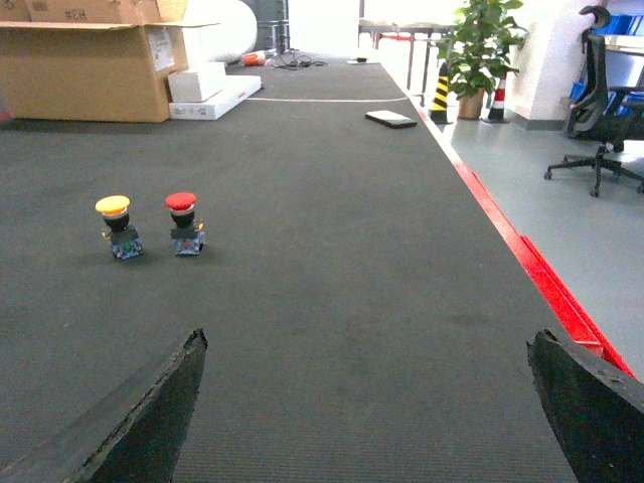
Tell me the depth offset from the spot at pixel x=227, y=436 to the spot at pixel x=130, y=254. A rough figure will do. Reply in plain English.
My estimate is 21 cm.
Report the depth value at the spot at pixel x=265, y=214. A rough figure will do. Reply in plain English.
Somewhere near 65 cm.
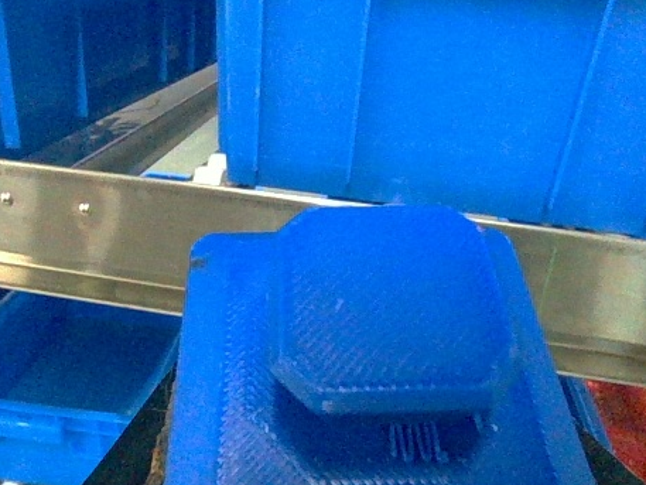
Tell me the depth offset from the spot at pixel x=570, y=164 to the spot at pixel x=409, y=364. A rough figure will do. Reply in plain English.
My estimate is -30 cm.
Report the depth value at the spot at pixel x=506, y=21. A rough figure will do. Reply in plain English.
Somewhere near 33 cm.
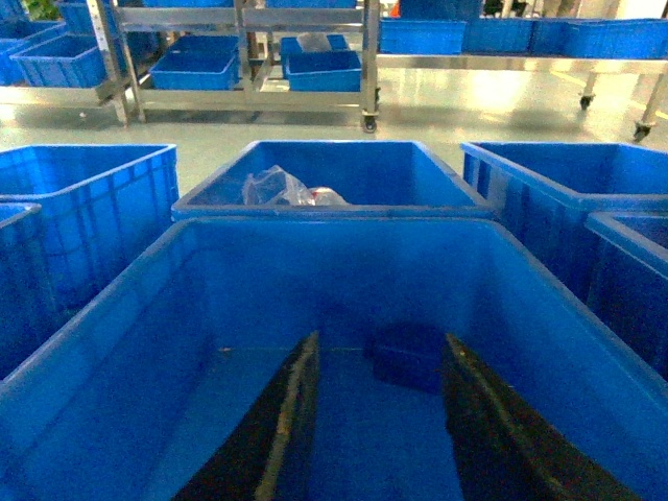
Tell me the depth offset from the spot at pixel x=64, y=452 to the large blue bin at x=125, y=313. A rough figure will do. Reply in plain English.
My estimate is 7 cm.
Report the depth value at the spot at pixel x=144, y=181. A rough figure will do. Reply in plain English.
Somewhere near 72 cm.
